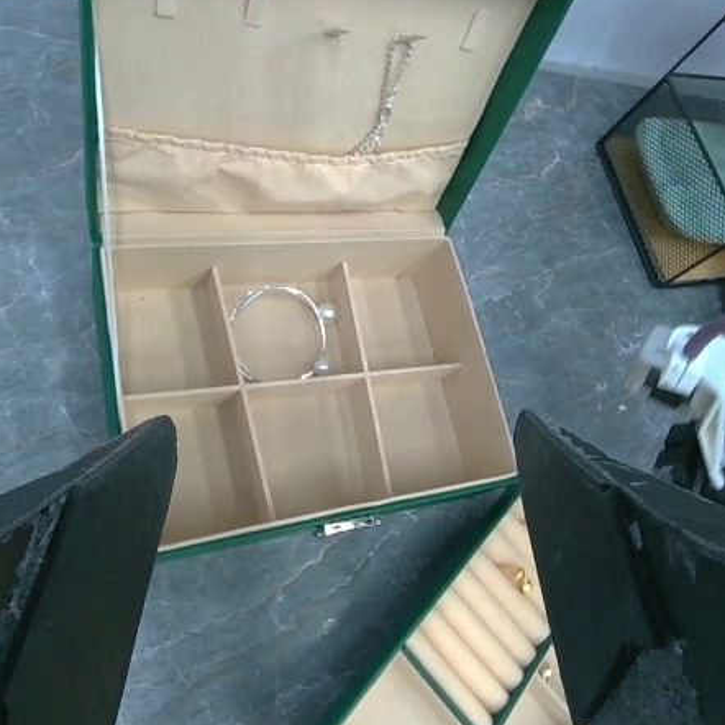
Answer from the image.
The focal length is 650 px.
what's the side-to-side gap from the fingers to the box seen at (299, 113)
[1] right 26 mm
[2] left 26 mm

2

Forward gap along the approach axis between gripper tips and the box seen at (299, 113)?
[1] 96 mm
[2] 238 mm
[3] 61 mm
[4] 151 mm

2

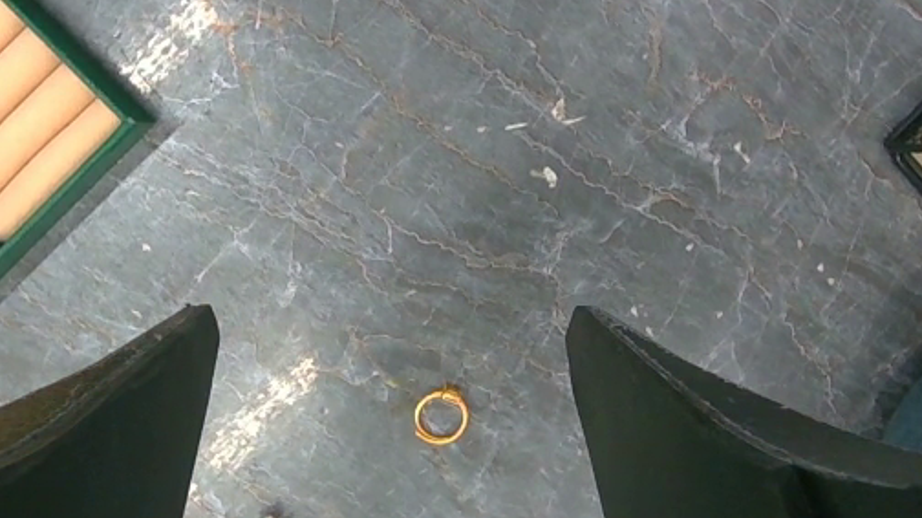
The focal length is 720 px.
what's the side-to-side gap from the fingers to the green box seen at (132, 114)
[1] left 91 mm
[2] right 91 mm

1

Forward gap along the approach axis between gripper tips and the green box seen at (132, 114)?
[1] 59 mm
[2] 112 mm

2

